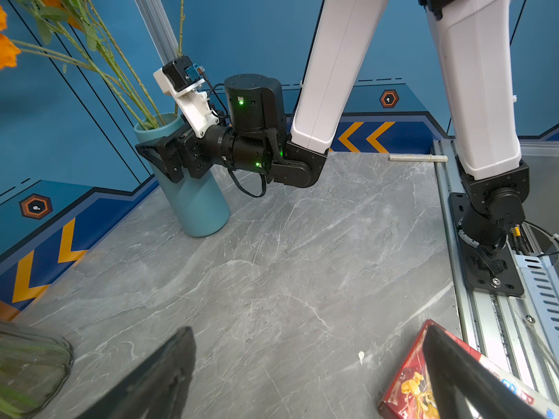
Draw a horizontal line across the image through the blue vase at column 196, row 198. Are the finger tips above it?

no

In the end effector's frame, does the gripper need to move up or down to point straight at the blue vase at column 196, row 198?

down

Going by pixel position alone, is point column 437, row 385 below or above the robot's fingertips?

below

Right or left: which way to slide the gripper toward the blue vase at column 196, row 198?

left

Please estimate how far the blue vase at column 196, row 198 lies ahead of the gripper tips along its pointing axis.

33.3 cm

